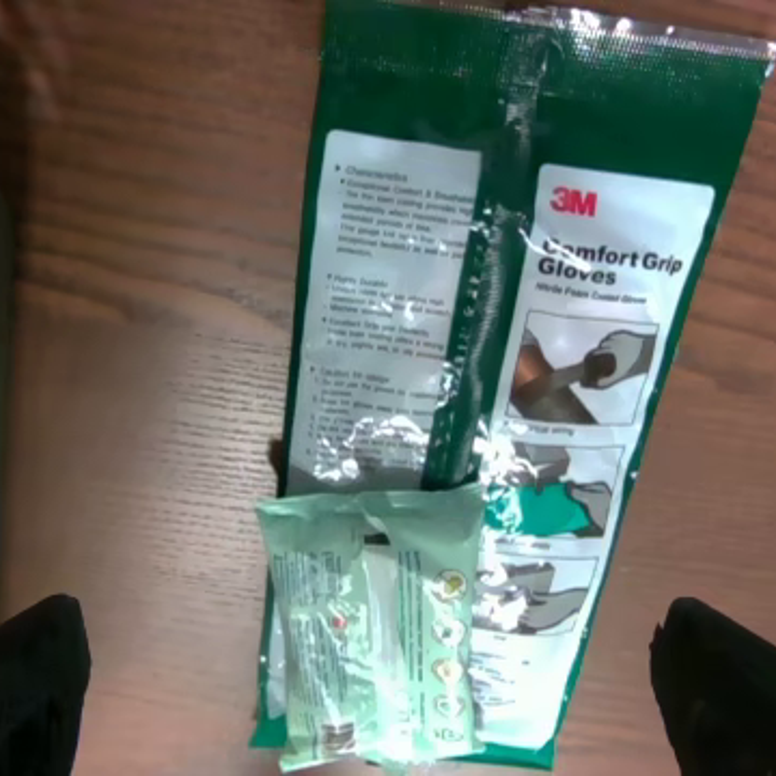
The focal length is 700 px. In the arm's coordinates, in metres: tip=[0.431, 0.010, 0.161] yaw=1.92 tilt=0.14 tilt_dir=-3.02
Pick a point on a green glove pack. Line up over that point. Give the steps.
Green glove pack: at (535, 281)
Going straight down, the gripper lands at: (349, 339)
Gap right in the picture ≈ 0.062 m
Gap up in the picture ≈ 0.022 m
Picture right, in the arm's axes = (cos(yaw), sin(yaw)) = (cos(1.92), sin(1.92)) = (-0.342, 0.940)
Picture up, in the arm's axes = (-sin(yaw), cos(yaw)) = (-0.940, -0.342)
Move = gap right × picture right + gap up × picture up = 0.062 × (-0.342, 0.940) + 0.022 × (-0.940, -0.342) = (-0.042, 0.051) m
Goal = tip + move = (0.431, 0.010) + (-0.042, 0.051) = (0.389, 0.061) m
Distance to move = √((-0.042)² + 0.051²) = 0.066 m
Lined up before the move (within 0.02 m)? 0.066 ≥ 0.02, so no
